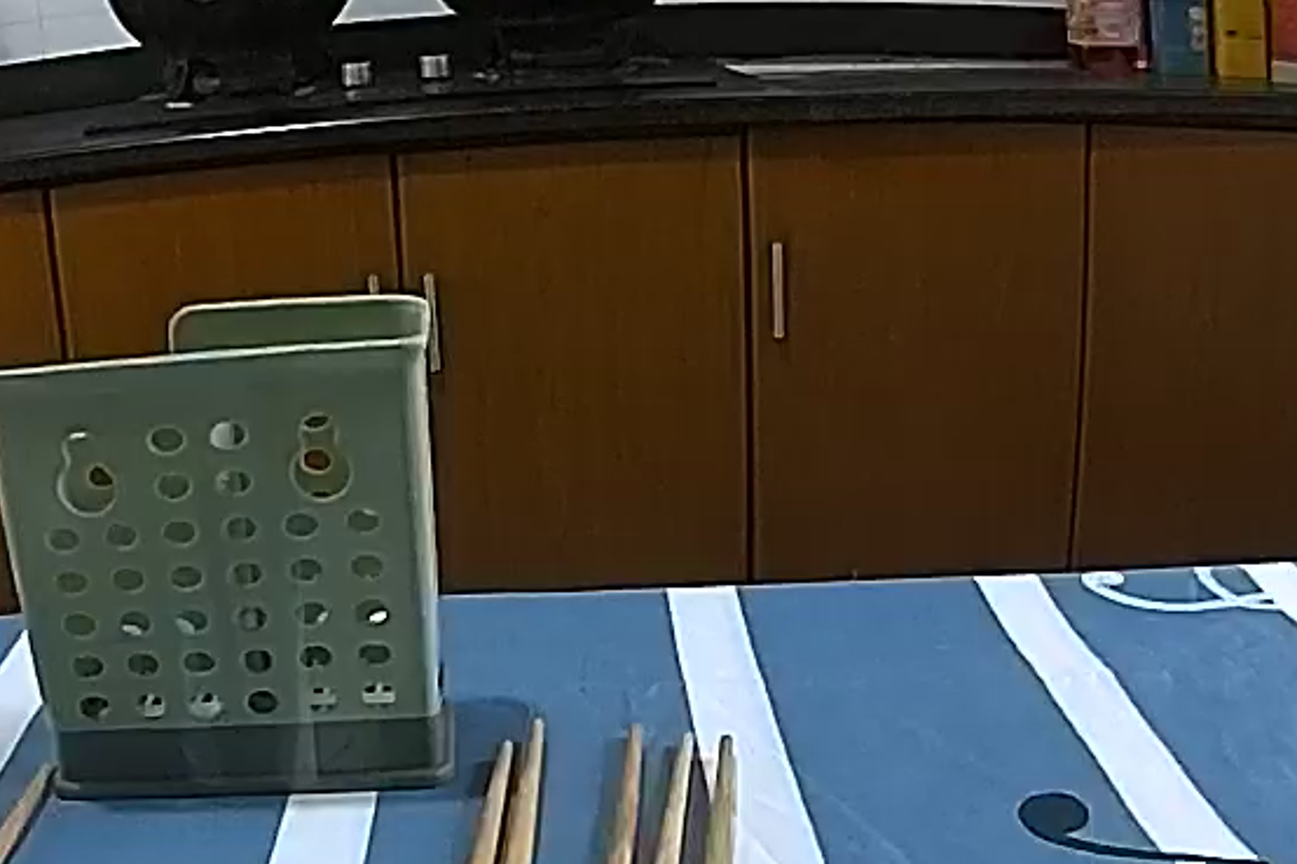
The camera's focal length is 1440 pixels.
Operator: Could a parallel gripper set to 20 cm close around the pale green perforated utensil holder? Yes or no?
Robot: yes
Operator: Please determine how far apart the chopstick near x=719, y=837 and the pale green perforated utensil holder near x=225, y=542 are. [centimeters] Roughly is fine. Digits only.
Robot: 17
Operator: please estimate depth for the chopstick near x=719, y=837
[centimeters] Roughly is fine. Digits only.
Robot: 40
